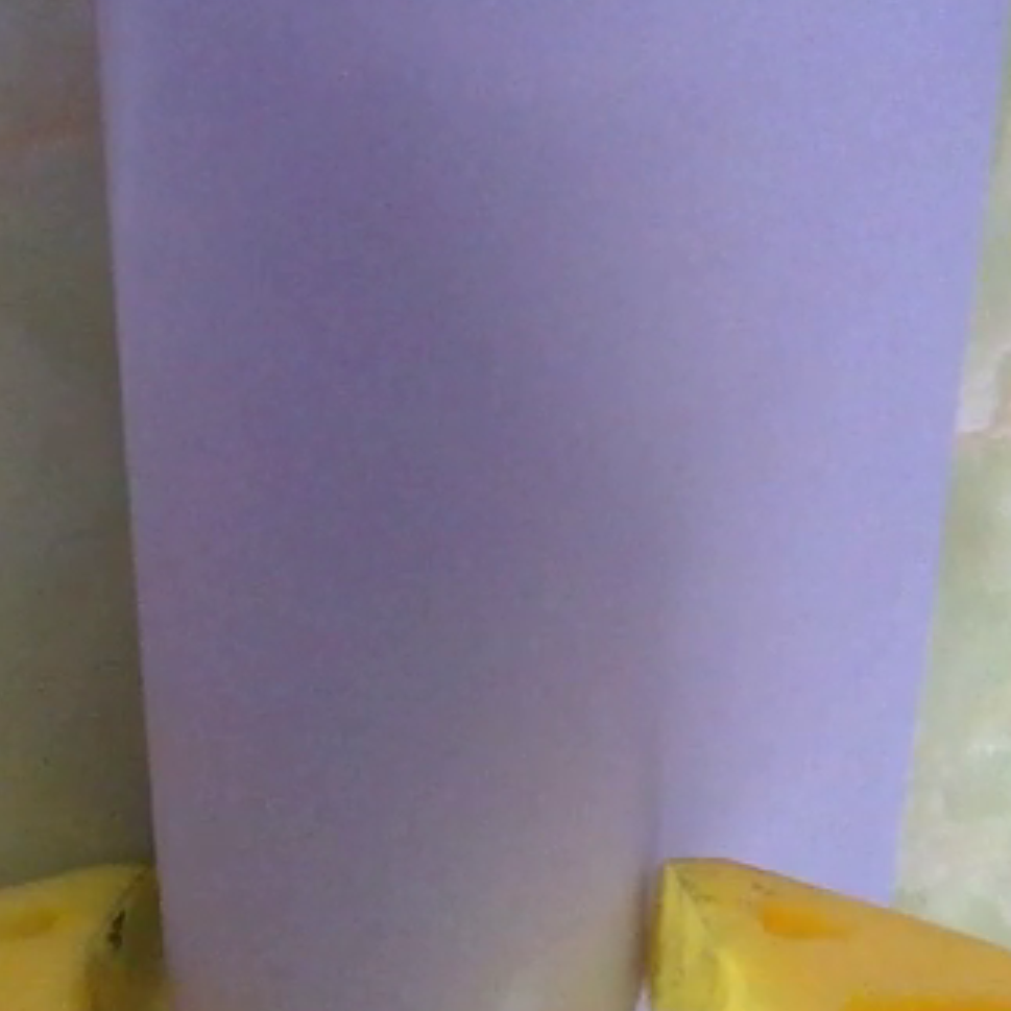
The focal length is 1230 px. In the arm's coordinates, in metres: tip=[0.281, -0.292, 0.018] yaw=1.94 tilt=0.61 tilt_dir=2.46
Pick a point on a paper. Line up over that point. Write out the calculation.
Paper: at (552, 48)
Going straight down, the gripper lands at: (402, 840)
Offset right in the picture ≈ 0.003 m
Offset up in the picture ≈ 0.058 m
Picture right, in the arm's axes = (cos(yaw), sin(yaw)) = (cos(1.94), sin(1.94)) = (-0.361, 0.933)
Picture up, in the arm's axes = (-sin(yaw), cos(yaw)) = (-0.933, -0.361)
Move = offset right × picture right + offset up × picture up = 0.003 × (-0.361, 0.933) + 0.058 × (-0.933, -0.361) = (-0.055, -0.018) m
Target = tip + move = (0.281, -0.292) + (-0.055, -0.018) = (0.226, -0.310) m
Distance to move = √((-0.055)² + (-0.018)²) = 0.058 m
Lined up to begin with (within 0.02 m)? 0.058 ≥ 0.02, so no
